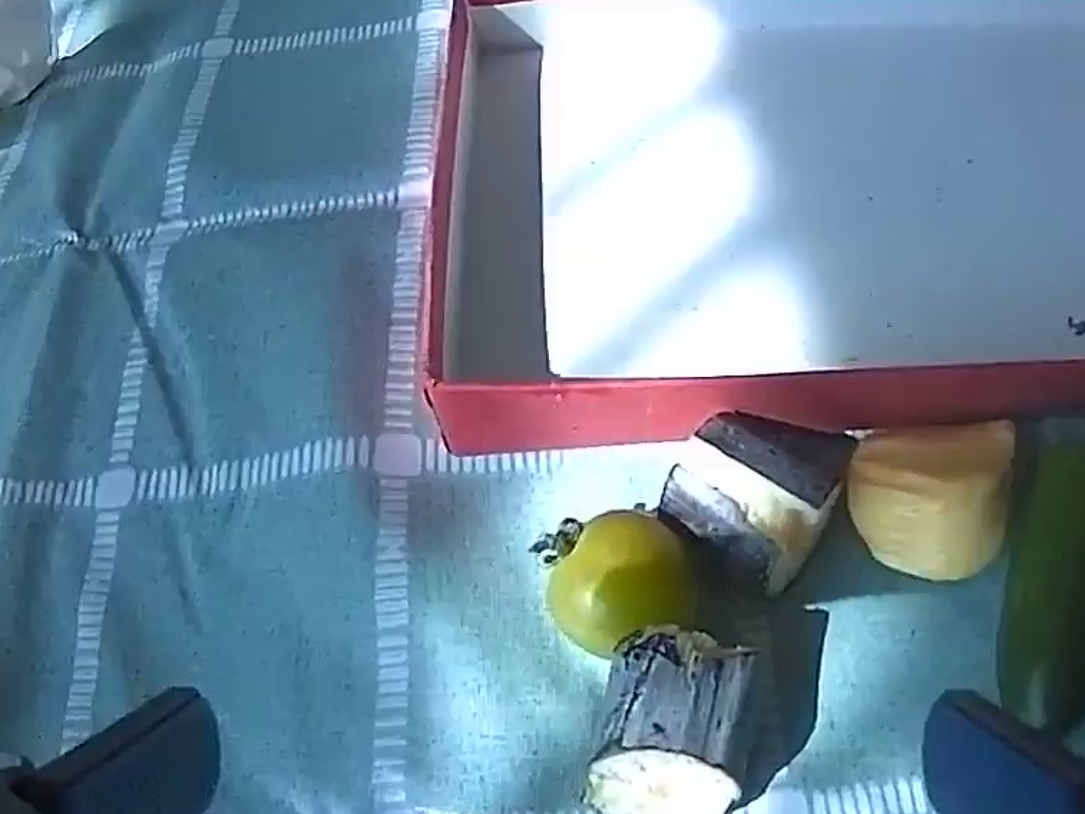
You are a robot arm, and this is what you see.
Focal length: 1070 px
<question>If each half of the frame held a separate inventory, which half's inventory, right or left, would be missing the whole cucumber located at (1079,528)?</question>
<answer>left</answer>
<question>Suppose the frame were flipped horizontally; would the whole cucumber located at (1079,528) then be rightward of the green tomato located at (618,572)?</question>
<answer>no</answer>
